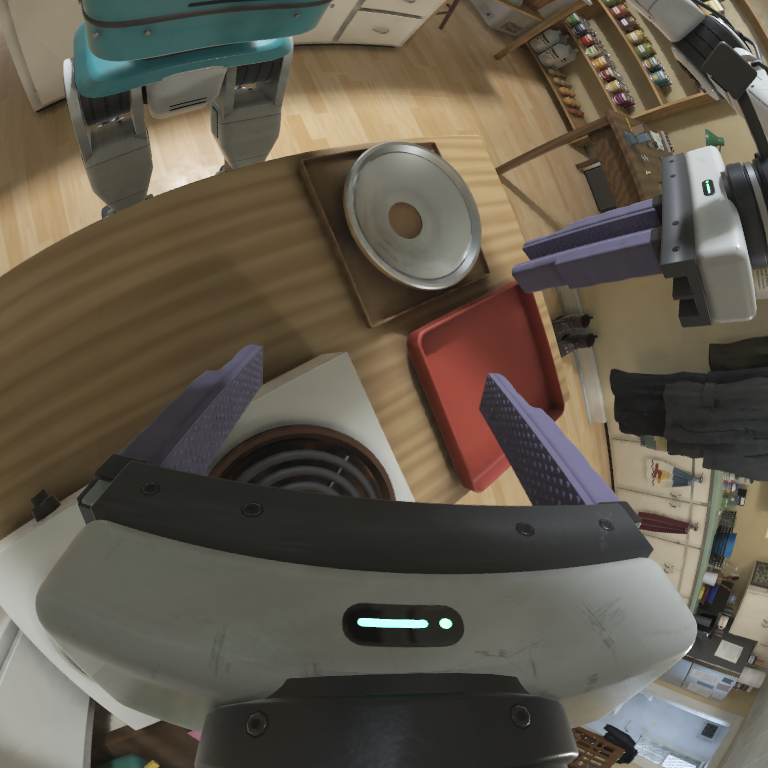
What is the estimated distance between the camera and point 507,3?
1151 millimetres

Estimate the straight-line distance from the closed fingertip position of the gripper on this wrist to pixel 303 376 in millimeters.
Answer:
111

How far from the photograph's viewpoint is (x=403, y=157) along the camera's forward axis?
0.388 m

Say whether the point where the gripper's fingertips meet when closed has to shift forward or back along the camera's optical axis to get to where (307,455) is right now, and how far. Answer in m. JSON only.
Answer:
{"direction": "forward", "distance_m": 0.079}

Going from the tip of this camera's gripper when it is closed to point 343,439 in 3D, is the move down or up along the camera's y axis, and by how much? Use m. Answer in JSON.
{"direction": "down", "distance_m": 0.051}

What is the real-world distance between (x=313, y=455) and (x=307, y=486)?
2.6 cm

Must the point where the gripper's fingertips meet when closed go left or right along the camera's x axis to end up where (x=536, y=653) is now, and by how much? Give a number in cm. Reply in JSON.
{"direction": "right", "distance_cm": 2.9}

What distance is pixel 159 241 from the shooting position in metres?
0.293

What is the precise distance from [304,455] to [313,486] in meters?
0.028

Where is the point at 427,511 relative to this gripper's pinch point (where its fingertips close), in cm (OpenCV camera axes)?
(1.5, 3.1, -13.2)

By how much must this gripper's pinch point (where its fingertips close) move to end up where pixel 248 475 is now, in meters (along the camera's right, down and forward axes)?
(-0.099, 0.073, 0.056)

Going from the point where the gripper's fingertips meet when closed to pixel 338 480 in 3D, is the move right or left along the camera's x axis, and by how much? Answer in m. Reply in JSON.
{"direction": "left", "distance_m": 0.033}

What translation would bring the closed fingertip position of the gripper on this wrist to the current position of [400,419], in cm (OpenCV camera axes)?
(2.5, 4.5, 22.5)

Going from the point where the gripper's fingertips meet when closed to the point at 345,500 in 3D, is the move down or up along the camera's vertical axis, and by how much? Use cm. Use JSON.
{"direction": "down", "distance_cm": 2.8}

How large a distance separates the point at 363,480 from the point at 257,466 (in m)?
0.094

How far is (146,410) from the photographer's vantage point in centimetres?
29.6

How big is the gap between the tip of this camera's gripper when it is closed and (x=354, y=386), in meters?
0.117

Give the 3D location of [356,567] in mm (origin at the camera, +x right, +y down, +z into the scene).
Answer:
(-5, 33, 61)

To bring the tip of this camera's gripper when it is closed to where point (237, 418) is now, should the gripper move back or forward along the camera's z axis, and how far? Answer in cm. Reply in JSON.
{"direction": "back", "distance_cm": 4.5}

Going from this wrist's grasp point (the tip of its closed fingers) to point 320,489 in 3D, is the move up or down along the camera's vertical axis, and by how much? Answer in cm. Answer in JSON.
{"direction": "down", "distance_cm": 9.1}
